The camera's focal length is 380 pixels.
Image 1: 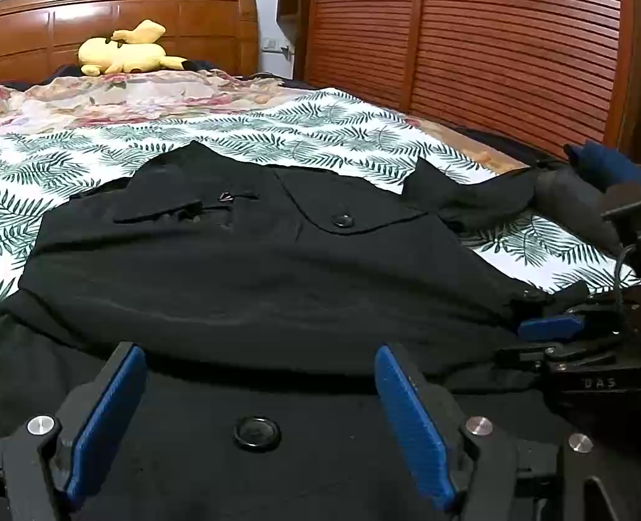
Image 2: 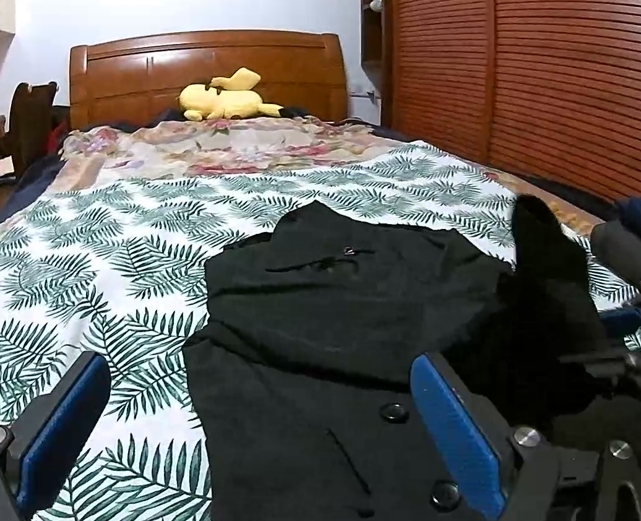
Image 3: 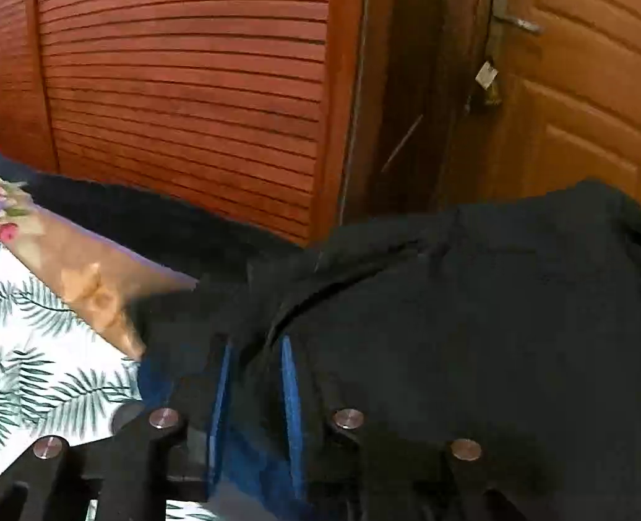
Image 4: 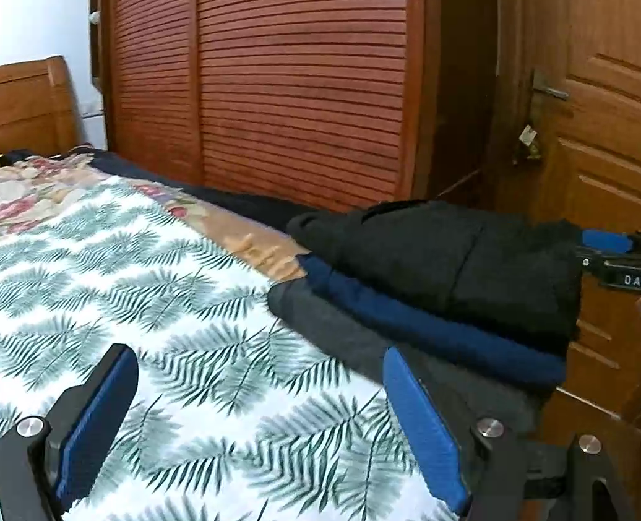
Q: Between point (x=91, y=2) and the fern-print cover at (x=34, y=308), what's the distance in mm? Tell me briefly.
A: Best guess: 1751 mm.
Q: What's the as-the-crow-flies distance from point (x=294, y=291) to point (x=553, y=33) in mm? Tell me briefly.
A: About 1066 mm apart.
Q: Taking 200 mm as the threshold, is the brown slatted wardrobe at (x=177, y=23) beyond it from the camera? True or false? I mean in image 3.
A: True
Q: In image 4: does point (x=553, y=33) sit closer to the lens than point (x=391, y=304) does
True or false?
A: False
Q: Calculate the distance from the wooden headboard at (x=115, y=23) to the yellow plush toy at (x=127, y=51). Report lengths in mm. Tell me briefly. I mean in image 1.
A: Around 238 mm, point to point.
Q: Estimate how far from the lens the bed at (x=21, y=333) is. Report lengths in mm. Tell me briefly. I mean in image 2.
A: It's roughly 342 mm from the lens.
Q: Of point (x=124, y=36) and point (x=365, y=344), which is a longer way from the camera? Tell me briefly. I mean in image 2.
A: Point (x=124, y=36), it's more distant.
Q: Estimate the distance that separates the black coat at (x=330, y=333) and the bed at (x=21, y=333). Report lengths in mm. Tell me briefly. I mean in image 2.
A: ~362 mm
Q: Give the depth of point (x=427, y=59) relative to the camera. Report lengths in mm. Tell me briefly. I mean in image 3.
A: Approximately 686 mm.
